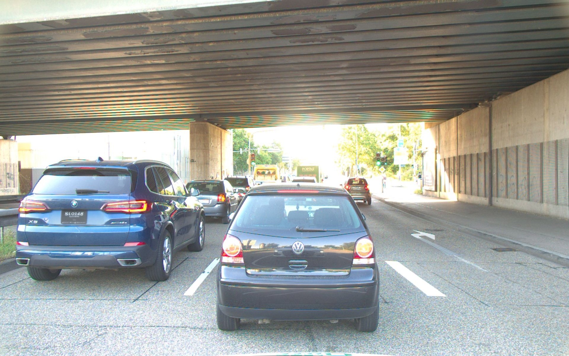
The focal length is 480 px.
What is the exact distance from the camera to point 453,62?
16296 millimetres

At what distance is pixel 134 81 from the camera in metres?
18.6

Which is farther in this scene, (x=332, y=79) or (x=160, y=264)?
(x=332, y=79)

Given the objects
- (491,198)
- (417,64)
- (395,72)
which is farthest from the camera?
(491,198)

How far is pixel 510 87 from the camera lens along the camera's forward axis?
20.7m

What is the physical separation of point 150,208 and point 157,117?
2630 centimetres

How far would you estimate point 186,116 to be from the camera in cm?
3116

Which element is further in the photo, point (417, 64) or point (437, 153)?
point (437, 153)

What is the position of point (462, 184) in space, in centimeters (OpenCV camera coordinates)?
(949, 47, 2617)

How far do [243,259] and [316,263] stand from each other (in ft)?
2.32

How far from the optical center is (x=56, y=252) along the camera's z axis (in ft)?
20.1

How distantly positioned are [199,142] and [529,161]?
19161 millimetres

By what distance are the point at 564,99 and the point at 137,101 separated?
18.1 m

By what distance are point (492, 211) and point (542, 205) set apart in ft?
6.20

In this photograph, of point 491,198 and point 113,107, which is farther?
point 113,107

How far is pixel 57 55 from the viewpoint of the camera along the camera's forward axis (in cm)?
1456

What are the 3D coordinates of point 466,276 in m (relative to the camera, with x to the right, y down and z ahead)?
(2.87, 1.56, 7.74)

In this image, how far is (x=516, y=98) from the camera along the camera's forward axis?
18867 millimetres

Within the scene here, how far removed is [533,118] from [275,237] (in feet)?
52.6

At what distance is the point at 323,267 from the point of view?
435 centimetres

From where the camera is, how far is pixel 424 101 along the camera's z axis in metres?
24.5

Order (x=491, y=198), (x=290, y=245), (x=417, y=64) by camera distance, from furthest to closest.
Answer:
(x=491, y=198), (x=417, y=64), (x=290, y=245)

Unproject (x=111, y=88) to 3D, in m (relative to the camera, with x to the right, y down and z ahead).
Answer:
(-7.45, -3.45, 20.04)
